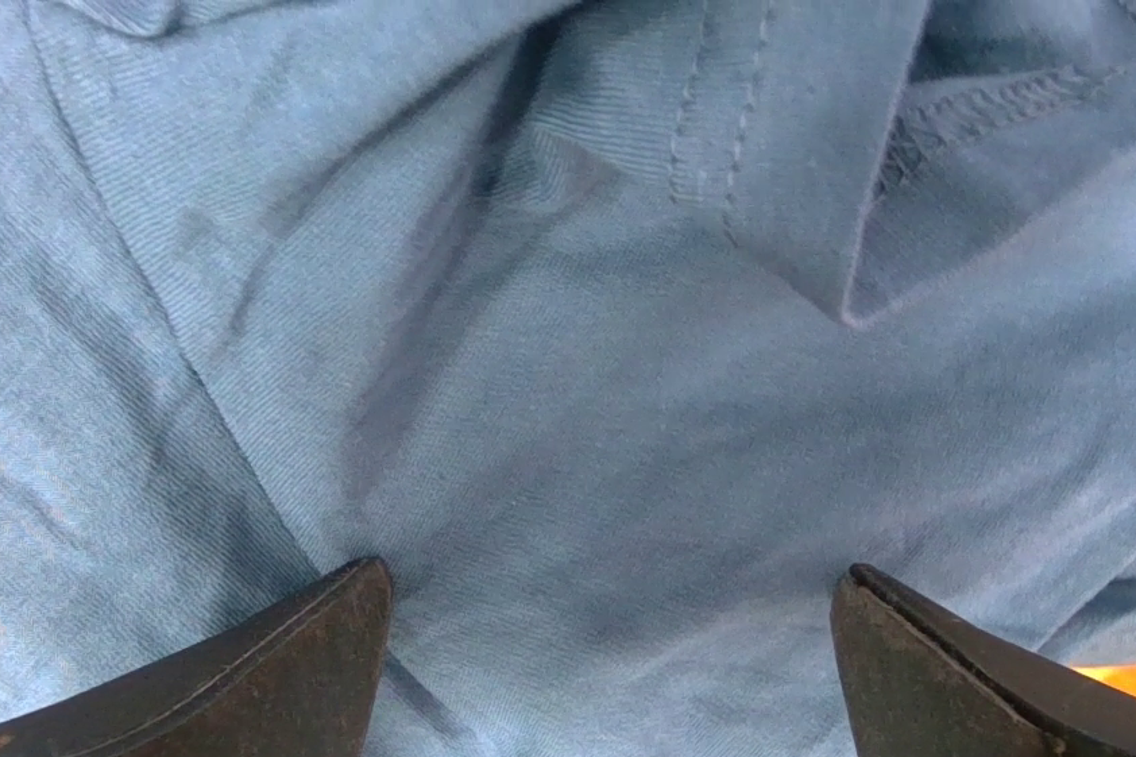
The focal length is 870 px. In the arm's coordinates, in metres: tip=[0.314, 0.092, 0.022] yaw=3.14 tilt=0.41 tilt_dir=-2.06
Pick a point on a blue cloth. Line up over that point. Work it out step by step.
Blue cloth: pixel (628, 308)
Spot straight below the gripper: (602, 577)
Gap right in the image ≈ 0.005 m
Gap up in the image ≈ 0.047 m
Image right, in the arm's axes = (cos(yaw), sin(yaw)) = (cos(3.14), sin(3.14)) = (-1.000, 0.002)
Image up, in the arm's axes = (-sin(yaw), cos(yaw)) = (-0.002, -1.000)
Move = gap right × image right + gap up × image up = 0.005 × (-1.000, 0.002) + 0.047 × (-0.002, -1.000) = (-0.005, -0.047) m
Goal = tip + move = (0.314, 0.092) + (-0.005, -0.047) = (0.309, 0.045) m
Distance to move = √((-0.005)² + (-0.047)²) = 0.047 m
Already lined up (within 0.02 m)? 0.047 ≥ 0.02, so no
